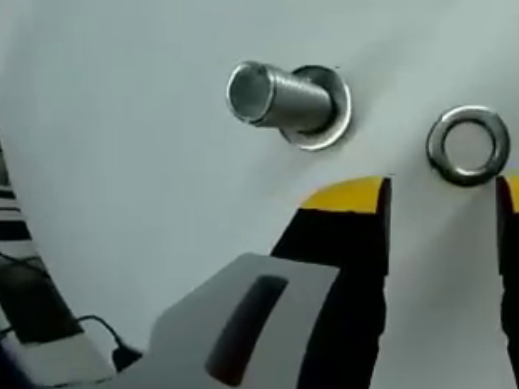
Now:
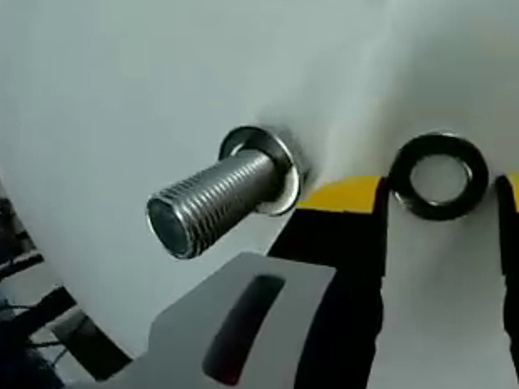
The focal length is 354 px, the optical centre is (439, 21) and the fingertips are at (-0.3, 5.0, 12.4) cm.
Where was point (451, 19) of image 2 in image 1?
[498, 22]
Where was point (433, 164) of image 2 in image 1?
[466, 133]
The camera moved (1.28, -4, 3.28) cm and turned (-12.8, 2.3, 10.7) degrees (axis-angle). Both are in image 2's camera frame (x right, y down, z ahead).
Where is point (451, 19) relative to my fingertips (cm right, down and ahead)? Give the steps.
Match in image 1: (498, 22)
Lens distortion: small
With the camera's turn undone = (498, 22) rotated by (12.8, -2.3, -10.7) degrees = (477, -68)
Parallax in y = -68 - 19 = -87 px
Pixels from centre = -68 - 21 = -89 px
Depth = (focal length * move down - pixels from centre * move ahead) / parallax = (354 * (-4) - (-89) * 3.28) / (-87) = (-1416 - (-291.92)) / (-87) = -1124.08 / (-87) = 12.9 cm
Right of the camera = (x - centre x) * depth / focal length = (451 - 439) * 12.9 / 354 = 0.4 cm
Down from the camera = (y - centre y) * depth / focal length = (19 - 21) * 12.9 / 354 = -0.1 cm
Offset = (right, down, depth) - fingertips = (0.4, -0.1, 12.9) - (-0.3, 5.0, 12.4) = (0.7, -5.1, 0.5) cm
Between the fingers? no
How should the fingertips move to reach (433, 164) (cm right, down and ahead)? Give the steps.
Match in image 1: (466, 133)
Lens distortion: small
With the camera's turn undone = (466, 133) rotated by (12.8, -2.3, -10.7) degrees = (463, 45)
Parallax in y = 45 - 164 = -119 px
Pixels from centre = 45 - 21 = 24 px
Depth = (focal length * move down - pixels from centre * move ahead) / parallax = (354 * (-4) - 24 * 3.28) / (-119) = (-1416 - 78.72) / (-119) = -1494.72 / (-119) = 12.6 cm
Right of the camera ≈ -0.2 cm
Down from the camera ≈ 5.4 cm
Offset = (right, down, depth) - fingertips = (-0.2, 5.4, 12.6) - (-0.3, 5.0, 12.4) = (0.1, 0.4, 0.2) cm
Between the fingers? yes
